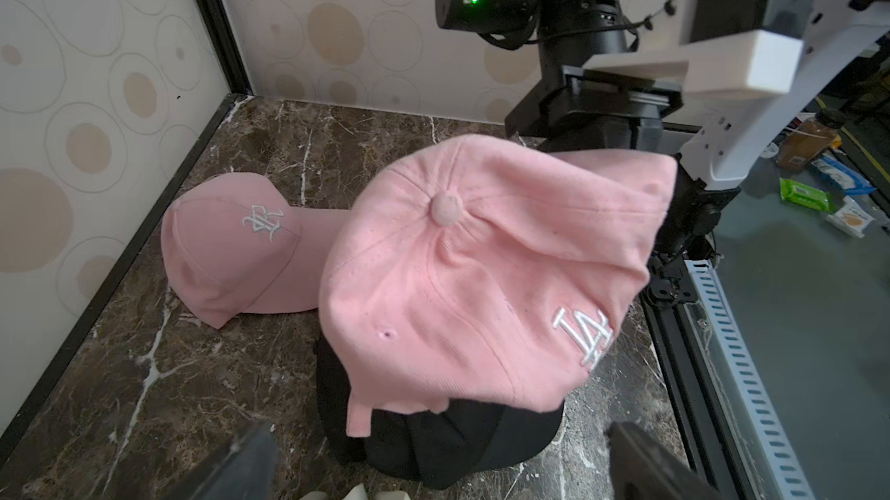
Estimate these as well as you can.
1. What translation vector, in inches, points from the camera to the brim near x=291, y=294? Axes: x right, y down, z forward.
-7.3, 2.6, 17.5
